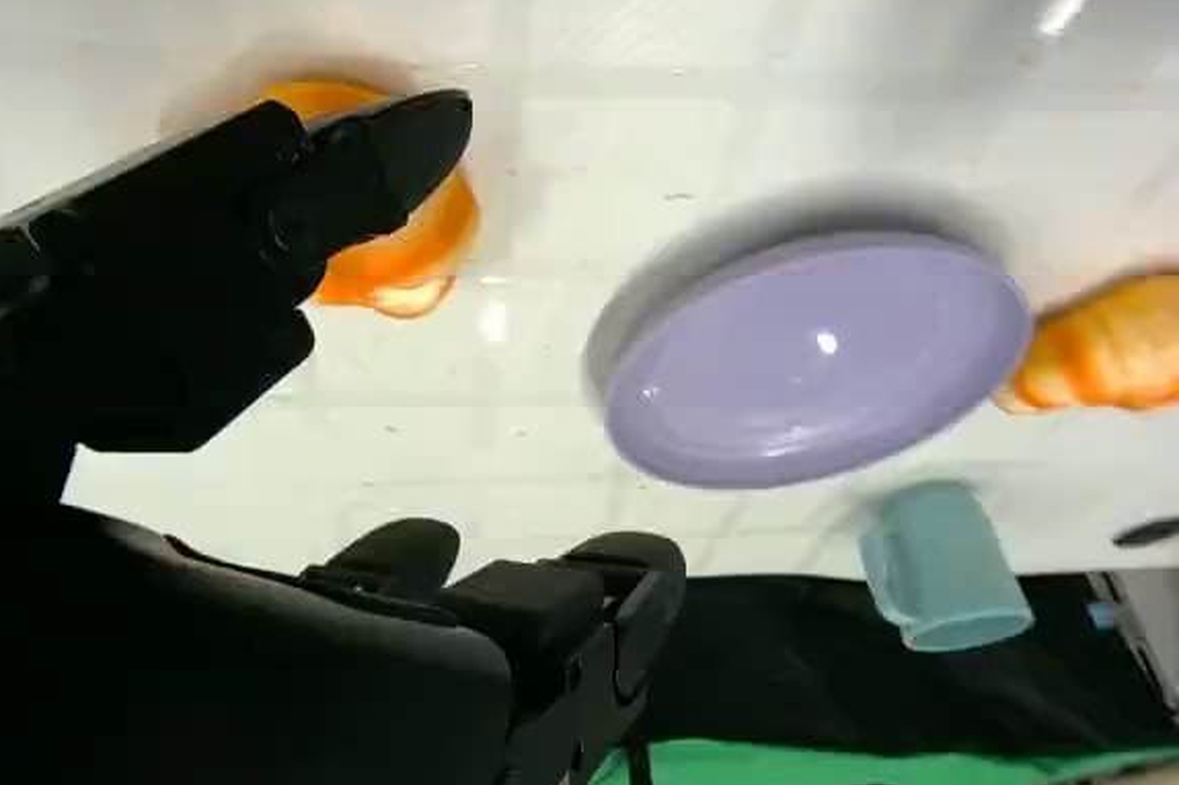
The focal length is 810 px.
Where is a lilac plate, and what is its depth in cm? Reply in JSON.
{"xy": [810, 360], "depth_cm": 40.6}
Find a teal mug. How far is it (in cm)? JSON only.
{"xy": [941, 568], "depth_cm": 52.1}
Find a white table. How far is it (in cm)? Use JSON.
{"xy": [479, 409], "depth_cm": 42.2}
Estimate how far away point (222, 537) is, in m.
0.526
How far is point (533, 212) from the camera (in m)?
0.309
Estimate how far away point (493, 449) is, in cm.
45.8
